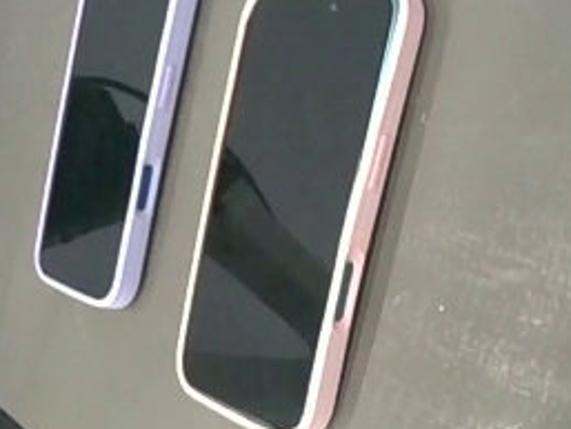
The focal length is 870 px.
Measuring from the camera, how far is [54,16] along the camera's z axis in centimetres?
44.9

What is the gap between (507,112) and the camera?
25.3cm

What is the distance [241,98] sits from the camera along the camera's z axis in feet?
1.042

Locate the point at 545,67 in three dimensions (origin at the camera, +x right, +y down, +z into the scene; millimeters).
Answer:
(71, -40, 246)

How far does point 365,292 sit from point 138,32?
15.9cm

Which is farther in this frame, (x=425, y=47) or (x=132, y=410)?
(x=132, y=410)

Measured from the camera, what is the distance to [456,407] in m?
0.249

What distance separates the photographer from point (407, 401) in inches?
10.28

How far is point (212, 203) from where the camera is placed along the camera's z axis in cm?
32.2

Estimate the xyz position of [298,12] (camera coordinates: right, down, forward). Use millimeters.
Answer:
(4, -67, 303)

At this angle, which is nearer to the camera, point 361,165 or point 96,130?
point 361,165

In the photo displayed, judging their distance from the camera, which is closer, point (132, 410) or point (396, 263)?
point (396, 263)

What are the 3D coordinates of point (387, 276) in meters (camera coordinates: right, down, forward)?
(0.032, 0.020, 0.274)

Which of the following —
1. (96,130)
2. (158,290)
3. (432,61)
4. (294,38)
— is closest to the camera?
(432,61)

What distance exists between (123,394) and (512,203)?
7.68 inches

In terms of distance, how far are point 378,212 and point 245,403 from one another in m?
0.080

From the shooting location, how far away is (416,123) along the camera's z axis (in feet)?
0.904

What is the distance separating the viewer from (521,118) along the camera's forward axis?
9.81 inches

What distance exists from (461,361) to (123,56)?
0.669ft

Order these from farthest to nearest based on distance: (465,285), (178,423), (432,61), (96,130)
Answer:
(96,130) > (178,423) > (432,61) > (465,285)

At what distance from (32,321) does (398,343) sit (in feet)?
0.752

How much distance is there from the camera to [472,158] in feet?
0.848

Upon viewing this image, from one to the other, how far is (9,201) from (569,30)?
12.37 inches
